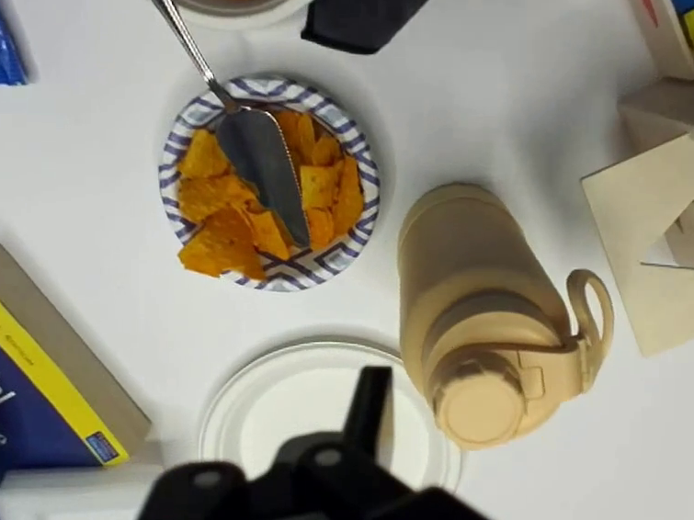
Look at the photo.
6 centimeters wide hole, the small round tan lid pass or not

Yes.

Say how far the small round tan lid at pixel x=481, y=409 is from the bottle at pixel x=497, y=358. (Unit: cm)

About 2.3 centimeters apart.

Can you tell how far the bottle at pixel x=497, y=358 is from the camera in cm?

It's 29.7 centimeters away.

